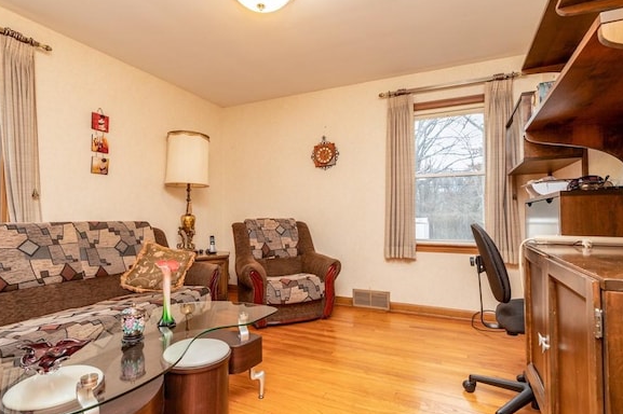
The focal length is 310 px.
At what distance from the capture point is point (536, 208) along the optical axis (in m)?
2.10

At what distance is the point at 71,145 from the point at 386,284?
10.7 ft

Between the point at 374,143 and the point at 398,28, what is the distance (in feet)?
4.04

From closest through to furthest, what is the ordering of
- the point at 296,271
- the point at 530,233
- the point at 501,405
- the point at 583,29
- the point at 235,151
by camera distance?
1. the point at 583,29
2. the point at 501,405
3. the point at 530,233
4. the point at 296,271
5. the point at 235,151

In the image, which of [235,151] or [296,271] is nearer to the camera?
[296,271]

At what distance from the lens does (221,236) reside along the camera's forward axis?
4.32 m

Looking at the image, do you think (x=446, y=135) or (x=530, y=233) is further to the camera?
(x=446, y=135)

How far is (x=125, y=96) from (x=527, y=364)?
12.5 ft

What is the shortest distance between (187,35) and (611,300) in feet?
10.0

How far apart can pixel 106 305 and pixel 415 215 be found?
2.79 meters

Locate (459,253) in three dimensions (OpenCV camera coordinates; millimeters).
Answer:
(1479, 470, 3067)

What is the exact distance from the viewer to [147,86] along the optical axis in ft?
10.9

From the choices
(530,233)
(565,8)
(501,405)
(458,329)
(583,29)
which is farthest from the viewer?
(458,329)

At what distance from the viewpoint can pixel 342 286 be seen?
3.57m

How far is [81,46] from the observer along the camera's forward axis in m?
2.73

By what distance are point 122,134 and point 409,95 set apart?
2952 millimetres

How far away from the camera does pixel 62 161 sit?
259 cm

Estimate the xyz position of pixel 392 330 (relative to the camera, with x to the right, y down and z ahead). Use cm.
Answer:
(73, 111, 276)

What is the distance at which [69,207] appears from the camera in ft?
8.67

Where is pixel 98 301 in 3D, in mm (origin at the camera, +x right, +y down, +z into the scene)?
(-1524, 678, 2222)

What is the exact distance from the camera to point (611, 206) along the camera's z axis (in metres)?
1.36

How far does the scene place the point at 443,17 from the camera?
92.9 inches
